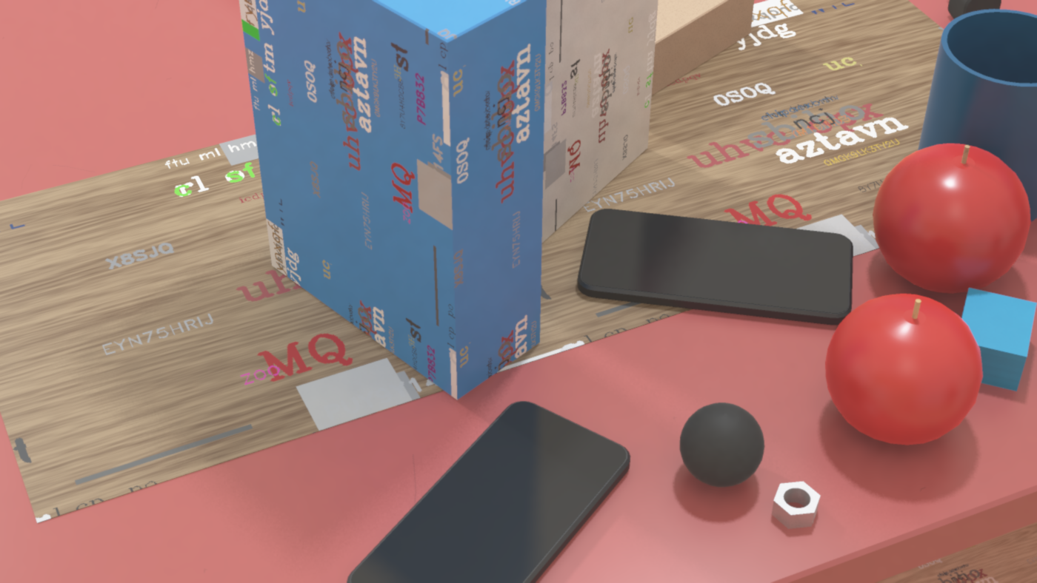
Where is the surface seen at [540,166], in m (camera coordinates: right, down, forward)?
(0.010, -0.059, 0.776)

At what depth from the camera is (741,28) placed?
3.491 ft

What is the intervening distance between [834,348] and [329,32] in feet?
0.919

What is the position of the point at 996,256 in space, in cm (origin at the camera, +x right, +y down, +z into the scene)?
(24.5, -1.8, 84.4)

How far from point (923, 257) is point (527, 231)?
21.2 centimetres

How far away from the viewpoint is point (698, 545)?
755mm

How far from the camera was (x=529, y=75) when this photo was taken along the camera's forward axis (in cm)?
73.6

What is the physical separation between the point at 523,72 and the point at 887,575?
11.47 inches

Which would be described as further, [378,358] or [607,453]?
[378,358]

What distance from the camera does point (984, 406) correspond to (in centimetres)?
82.3

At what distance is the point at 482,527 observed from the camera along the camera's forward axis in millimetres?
752

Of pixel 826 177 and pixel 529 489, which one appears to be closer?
pixel 529 489

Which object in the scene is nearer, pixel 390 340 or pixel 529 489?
pixel 529 489

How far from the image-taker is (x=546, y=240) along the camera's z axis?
918mm

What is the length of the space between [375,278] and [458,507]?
131 millimetres

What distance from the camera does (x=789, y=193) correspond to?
0.950 meters

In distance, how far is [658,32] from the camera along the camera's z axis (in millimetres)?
1006
